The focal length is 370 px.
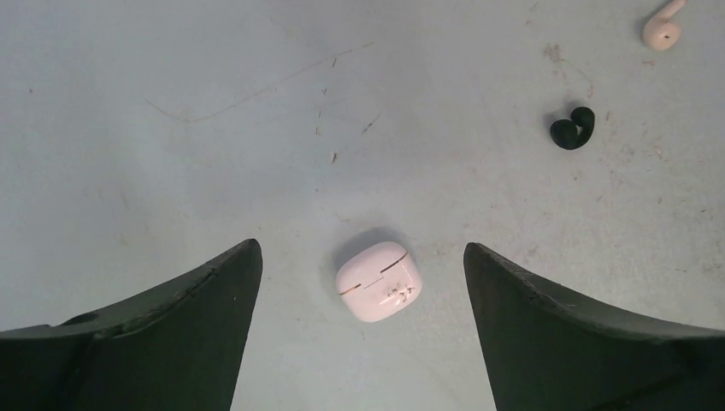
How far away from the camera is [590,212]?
0.23 m

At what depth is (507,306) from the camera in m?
0.10

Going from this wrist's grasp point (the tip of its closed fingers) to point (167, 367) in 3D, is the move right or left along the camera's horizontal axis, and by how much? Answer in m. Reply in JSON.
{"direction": "left", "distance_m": 0.043}

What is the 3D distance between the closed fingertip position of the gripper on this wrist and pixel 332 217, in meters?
0.11

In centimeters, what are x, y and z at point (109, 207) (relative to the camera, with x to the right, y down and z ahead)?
(-19.4, 0.1, 27.7)

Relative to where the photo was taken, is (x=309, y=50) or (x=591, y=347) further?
(x=309, y=50)

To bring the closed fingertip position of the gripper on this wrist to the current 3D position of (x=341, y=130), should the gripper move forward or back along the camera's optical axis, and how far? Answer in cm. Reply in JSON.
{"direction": "forward", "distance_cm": 9.9}

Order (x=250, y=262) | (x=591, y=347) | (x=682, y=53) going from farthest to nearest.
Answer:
(x=682, y=53), (x=250, y=262), (x=591, y=347)

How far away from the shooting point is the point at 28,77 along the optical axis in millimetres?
272

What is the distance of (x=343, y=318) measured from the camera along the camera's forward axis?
0.869 feet

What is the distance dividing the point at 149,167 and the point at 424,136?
0.20 m

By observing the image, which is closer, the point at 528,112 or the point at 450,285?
the point at 528,112

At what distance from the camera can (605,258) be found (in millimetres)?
238

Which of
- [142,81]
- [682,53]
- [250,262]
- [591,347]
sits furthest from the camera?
[142,81]

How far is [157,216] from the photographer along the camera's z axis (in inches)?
10.74

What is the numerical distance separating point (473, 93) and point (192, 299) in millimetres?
204

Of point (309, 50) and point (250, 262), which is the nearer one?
point (250, 262)

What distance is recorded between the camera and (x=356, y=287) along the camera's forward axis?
23.6 cm

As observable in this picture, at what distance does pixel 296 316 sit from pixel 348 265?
0.06 meters

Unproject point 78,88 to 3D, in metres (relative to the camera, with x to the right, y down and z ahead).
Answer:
(-0.211, -0.087, 0.268)

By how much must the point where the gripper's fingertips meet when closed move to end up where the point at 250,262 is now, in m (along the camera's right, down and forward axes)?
(-0.043, 0.004, -0.005)

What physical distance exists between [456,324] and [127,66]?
0.975 ft

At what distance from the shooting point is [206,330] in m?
0.10

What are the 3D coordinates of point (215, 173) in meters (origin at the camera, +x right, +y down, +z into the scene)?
(-0.108, -0.024, 0.263)

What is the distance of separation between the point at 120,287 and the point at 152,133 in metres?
0.12

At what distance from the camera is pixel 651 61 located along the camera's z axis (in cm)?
22.0

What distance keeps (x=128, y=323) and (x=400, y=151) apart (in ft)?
0.64
